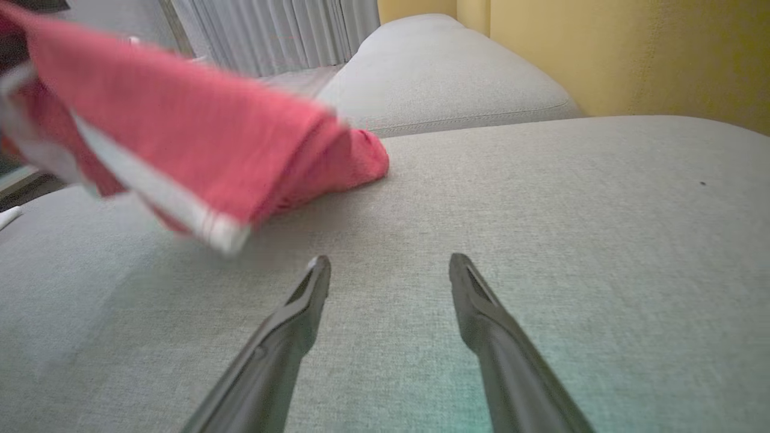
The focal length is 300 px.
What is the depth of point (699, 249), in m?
0.160
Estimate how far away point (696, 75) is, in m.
0.383
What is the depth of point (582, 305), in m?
0.145
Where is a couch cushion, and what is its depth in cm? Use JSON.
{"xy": [431, 79], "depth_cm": 58.8}
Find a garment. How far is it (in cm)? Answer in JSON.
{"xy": [175, 131], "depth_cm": 15.5}
